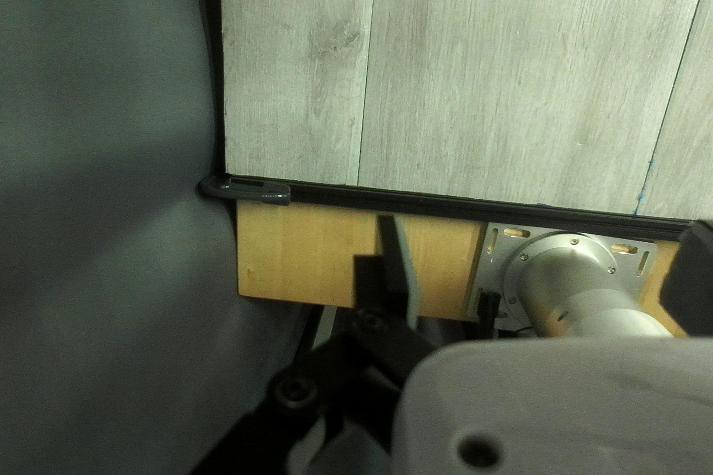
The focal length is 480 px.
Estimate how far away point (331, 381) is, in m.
0.099
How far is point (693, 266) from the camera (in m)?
0.138
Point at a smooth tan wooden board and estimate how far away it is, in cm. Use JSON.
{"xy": [295, 42], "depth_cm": 49.9}
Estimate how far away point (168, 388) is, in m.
0.446
